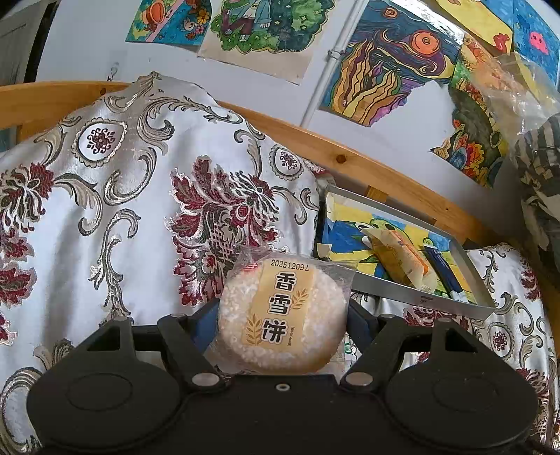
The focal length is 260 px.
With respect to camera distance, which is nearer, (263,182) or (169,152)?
(169,152)

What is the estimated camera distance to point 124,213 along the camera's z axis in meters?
0.215

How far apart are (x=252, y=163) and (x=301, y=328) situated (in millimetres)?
269

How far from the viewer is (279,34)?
0.442 metres

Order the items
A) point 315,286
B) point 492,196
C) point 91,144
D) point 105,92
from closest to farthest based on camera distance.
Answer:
point 315,286, point 91,144, point 105,92, point 492,196

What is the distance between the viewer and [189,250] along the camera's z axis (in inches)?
9.22

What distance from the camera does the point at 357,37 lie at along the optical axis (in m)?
0.430

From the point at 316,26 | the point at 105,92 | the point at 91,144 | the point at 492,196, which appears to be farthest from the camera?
the point at 492,196

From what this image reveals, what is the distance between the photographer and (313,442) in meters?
0.041

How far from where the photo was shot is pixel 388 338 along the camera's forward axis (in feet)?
0.264

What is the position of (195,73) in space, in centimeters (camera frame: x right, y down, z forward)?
(-20.4, -38.7, 49.0)

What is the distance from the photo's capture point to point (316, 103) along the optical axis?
51.2cm

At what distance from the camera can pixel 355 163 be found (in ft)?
1.647

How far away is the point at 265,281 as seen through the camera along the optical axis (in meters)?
0.145

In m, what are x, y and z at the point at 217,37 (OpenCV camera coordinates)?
(-0.151, -0.463, 0.449)

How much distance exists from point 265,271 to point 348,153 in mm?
420

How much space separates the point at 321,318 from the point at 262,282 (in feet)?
0.127

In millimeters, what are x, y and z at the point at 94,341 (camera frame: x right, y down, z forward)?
(-67, 35, 70)

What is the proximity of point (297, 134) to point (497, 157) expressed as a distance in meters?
0.555

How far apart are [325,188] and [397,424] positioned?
0.489 metres

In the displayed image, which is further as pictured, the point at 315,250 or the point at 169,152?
the point at 315,250

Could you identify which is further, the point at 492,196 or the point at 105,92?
the point at 492,196

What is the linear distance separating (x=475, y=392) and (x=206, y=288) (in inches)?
8.60
